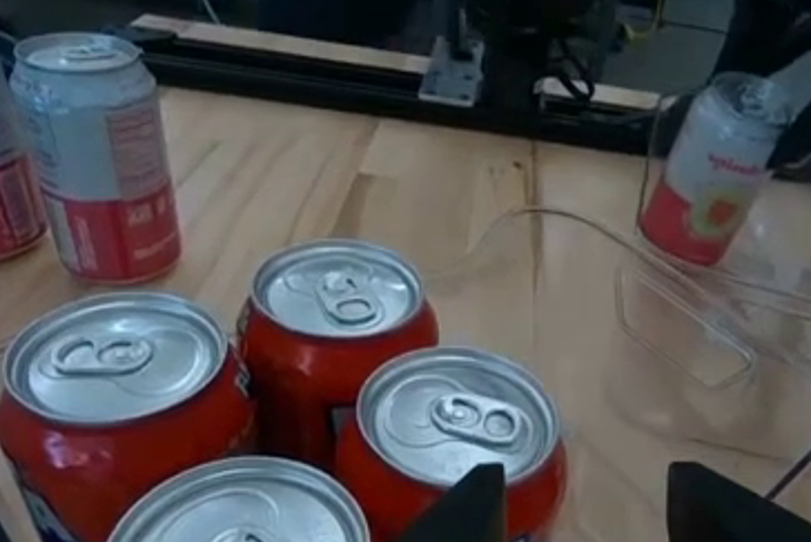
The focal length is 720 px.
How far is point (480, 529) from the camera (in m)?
0.081
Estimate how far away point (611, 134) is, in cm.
67.1
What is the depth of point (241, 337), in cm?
22.7
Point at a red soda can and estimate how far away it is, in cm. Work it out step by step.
Location: (738, 119)
Opposite edges: (676, 255), (757, 76)
Span in the image = √((757 - 676)² + (255 - 76)²) = 196 px
True span ≈ 12.2 cm
Depth = focal length · true span / span in the image = 720 · 12.2 / 196 = 44.8 cm
